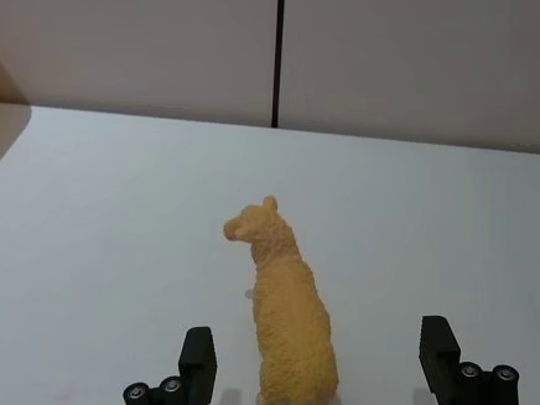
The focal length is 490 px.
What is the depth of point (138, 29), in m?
0.307
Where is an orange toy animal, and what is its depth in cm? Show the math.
Location: (289, 312)
Endpoints: (255, 322), (325, 308)
Size in pixels = √((325 - 255)² + (322 - 308)²) = 71 px
True size ≈ 2.6 cm
Distance from the camera = focal length · true size / size in pixels = 490 · 2.6 / 71 = 17.9 cm
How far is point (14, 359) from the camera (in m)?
0.209
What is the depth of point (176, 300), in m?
0.241
